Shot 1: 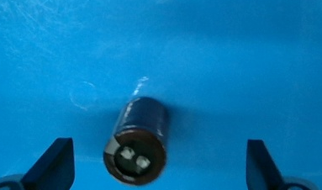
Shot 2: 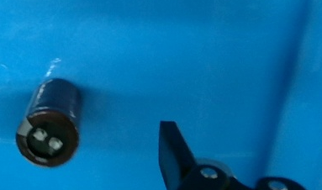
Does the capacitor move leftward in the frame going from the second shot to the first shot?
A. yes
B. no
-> B
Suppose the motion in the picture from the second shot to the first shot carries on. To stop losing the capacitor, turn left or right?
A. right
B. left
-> A
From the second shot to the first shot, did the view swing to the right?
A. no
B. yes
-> A
